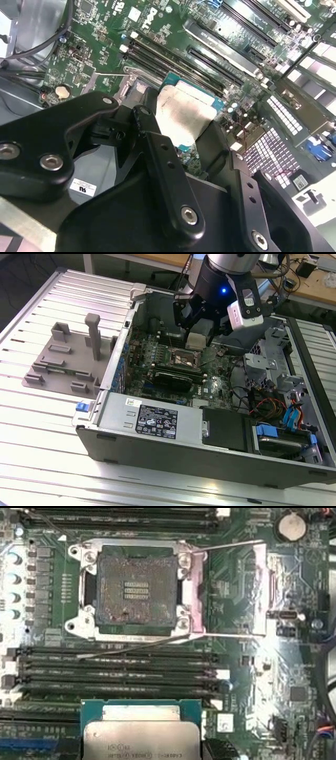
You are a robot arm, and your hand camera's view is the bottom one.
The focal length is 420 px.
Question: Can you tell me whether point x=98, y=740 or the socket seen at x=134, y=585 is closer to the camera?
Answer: point x=98, y=740

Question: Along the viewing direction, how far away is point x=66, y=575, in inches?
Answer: 11.9

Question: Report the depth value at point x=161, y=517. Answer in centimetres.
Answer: 30.7

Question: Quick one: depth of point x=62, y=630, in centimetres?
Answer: 30.3

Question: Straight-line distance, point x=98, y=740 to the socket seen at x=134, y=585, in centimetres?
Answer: 16.7

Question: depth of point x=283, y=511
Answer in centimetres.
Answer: 31.9

